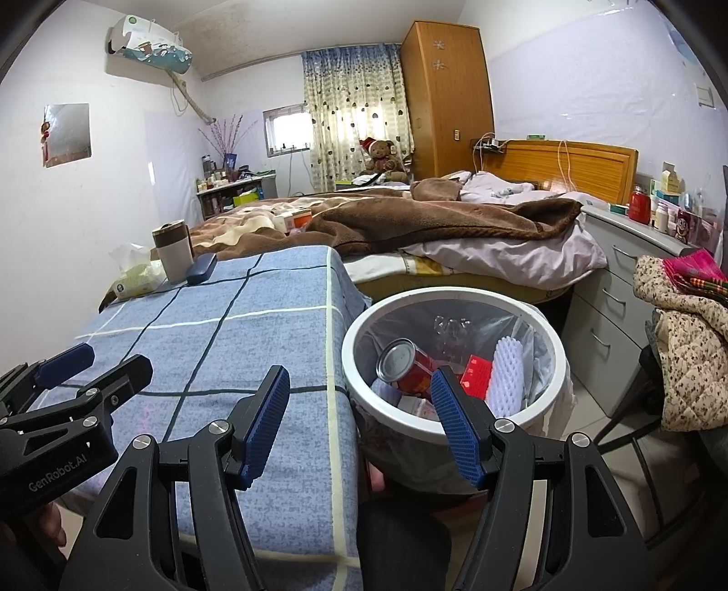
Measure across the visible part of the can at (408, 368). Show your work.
Physical size ≈ 4.4 cm
Edge pixels: (397, 388), (419, 349)
Size in pixels = √((419 − 397)² + (388 − 349)²) = 45 px
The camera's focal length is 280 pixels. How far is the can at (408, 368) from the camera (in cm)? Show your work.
Distance from the camera = focal length × physical size / size in pixels = 280 × 4.4 / 45 = 27.4 cm
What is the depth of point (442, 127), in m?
1.73
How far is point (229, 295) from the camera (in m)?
0.45
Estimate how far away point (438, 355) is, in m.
0.36
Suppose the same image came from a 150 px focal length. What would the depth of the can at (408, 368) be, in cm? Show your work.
Distance from the camera = focal length × physical size / size in pixels = 150 × 4.4 / 45 = 14.7 cm
